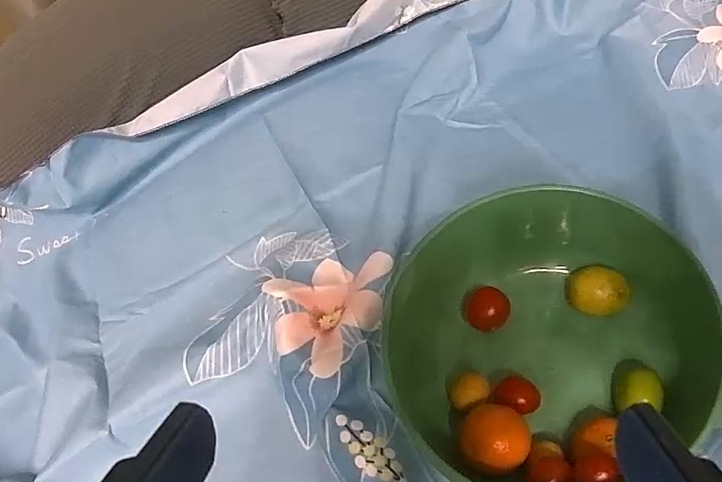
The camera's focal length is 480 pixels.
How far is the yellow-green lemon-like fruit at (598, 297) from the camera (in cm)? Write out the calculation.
Physical span: about 3.7 cm
Edge pixels: (598, 264), (598, 317)
Span in the image = 317 - 264 = 53 px
Distance from the camera = focal length * physical span / span in the image = 480 * 3.7 / 53 = 33.5 cm
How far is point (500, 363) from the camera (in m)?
0.328
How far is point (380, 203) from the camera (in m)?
0.400
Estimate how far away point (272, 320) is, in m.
0.334
